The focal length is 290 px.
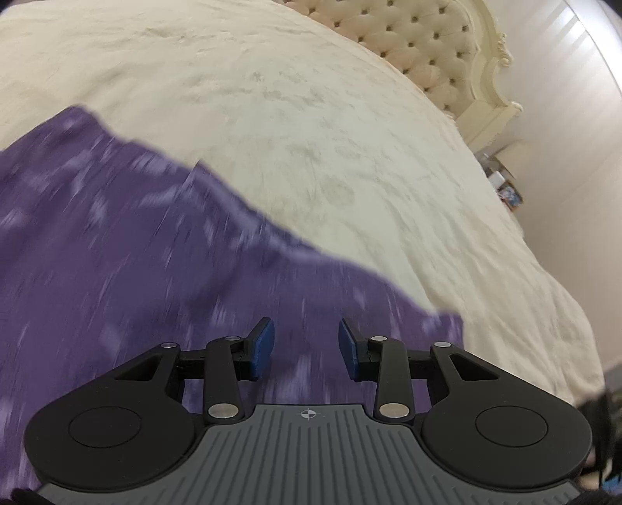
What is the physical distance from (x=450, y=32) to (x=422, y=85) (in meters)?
0.38

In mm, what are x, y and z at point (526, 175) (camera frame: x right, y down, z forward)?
(1412, -562, 1450)

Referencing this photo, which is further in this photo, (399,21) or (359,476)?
(399,21)

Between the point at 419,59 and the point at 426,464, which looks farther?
the point at 419,59

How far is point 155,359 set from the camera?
0.277ft

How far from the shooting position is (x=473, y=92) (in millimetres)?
1246

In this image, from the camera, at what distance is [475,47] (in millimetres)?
1054

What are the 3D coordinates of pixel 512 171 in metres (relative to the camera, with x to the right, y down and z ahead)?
(1.265, -0.558, 1.426)

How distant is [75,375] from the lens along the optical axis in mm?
103

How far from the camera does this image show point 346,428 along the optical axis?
2.36 inches

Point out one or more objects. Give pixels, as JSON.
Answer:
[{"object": "bed", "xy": [311, 136]}]

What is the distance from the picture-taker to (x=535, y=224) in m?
1.56

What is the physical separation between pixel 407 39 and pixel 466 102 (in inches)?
19.22

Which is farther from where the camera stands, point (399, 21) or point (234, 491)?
point (399, 21)

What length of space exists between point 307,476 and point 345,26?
5.496 feet

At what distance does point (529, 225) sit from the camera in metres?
1.59

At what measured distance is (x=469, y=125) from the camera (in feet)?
4.56

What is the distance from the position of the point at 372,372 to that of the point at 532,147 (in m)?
2.04
